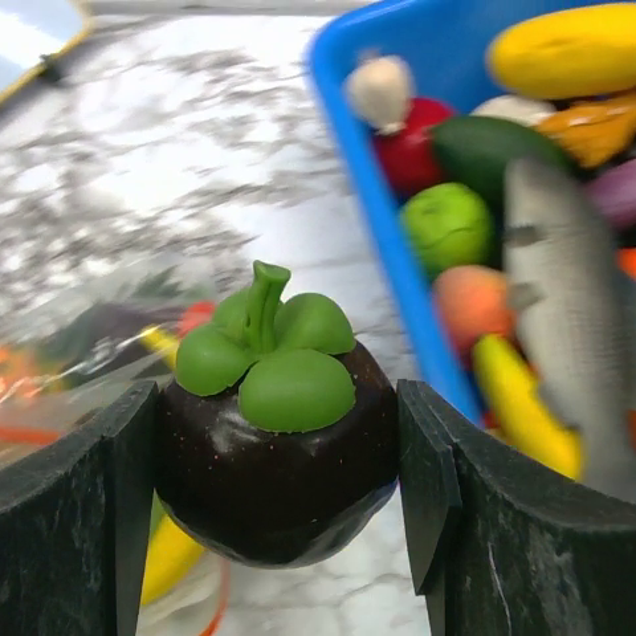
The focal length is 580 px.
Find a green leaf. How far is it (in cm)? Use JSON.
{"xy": [298, 390], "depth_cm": 12.4}
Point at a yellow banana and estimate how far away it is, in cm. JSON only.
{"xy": [545, 440], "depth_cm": 28.6}
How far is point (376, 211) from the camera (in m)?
0.309
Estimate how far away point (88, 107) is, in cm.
60.0
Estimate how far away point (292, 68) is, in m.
0.569
